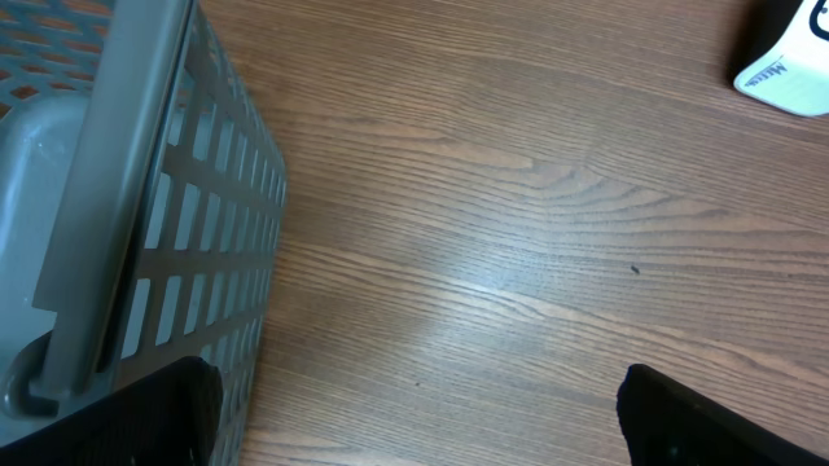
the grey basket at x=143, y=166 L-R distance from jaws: 0.069 m left.
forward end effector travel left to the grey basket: 0.033 m.
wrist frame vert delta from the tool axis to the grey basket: 0.041 m up.
